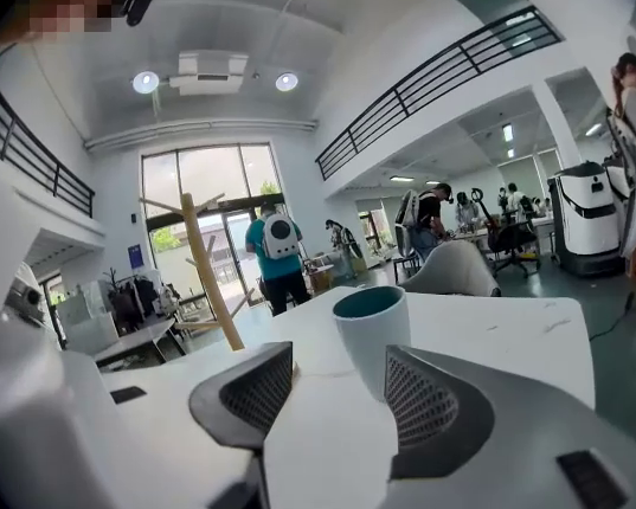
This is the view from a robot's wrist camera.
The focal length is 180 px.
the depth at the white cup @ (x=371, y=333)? 5.8 inches
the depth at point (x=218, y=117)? 134.2 inches
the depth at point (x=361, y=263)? 170.4 inches
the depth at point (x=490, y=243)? 64.5 inches
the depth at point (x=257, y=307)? 159.4 inches
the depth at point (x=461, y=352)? 7.2 inches
